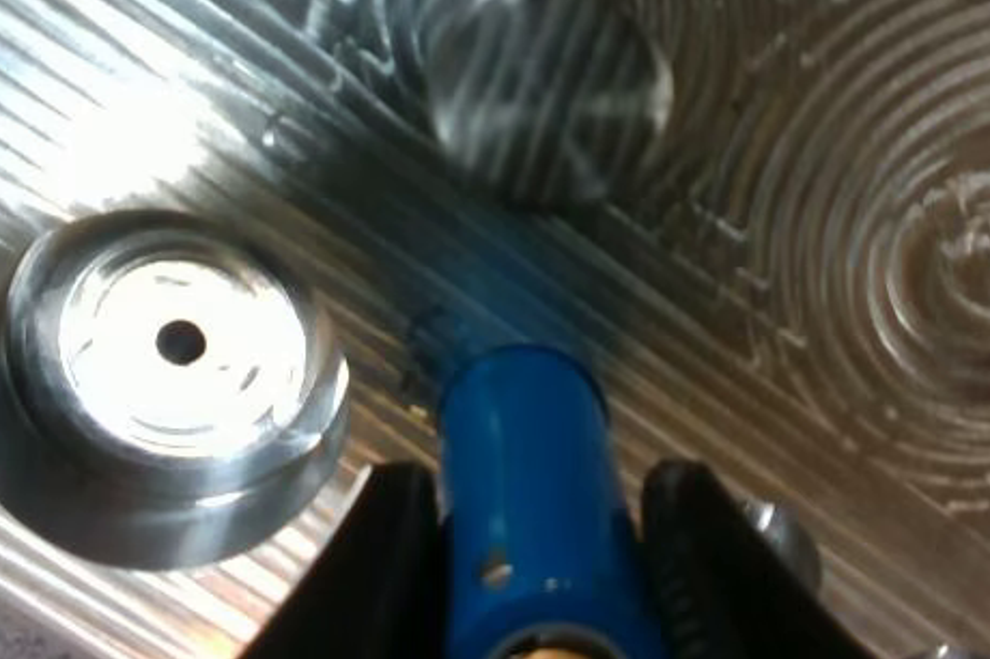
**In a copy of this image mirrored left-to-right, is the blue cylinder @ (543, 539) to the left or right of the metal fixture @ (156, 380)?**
left

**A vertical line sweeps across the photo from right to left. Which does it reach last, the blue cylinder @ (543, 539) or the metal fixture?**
the metal fixture

